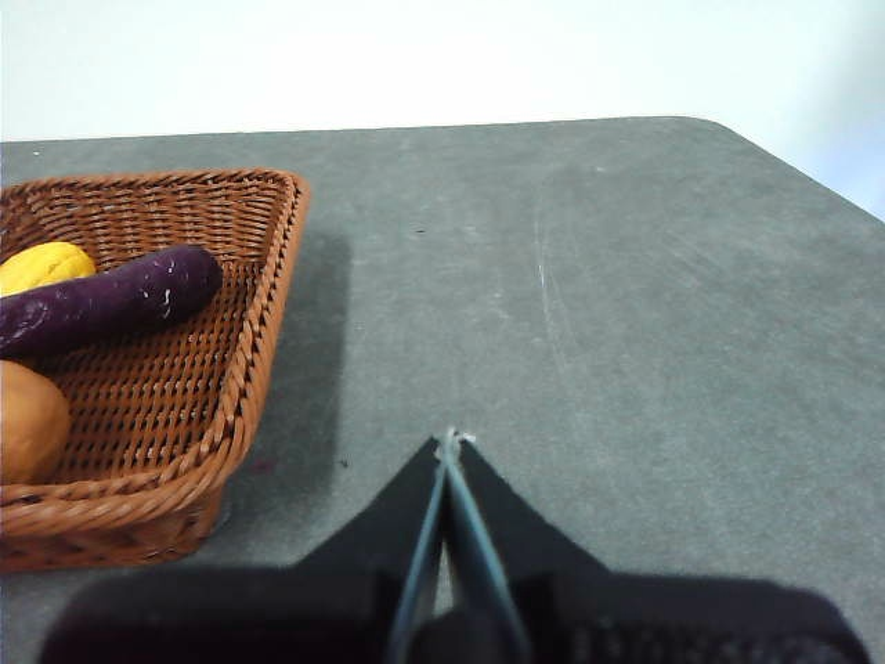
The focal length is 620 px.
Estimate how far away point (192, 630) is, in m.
0.052
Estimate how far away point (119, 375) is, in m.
0.319
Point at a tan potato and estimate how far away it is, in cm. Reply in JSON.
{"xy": [29, 419], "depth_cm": 23.1}
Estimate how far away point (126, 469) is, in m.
0.270
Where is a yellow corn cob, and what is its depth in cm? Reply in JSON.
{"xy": [43, 264], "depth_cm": 32.9}
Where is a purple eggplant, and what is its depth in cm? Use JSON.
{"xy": [112, 302], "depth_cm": 29.7}
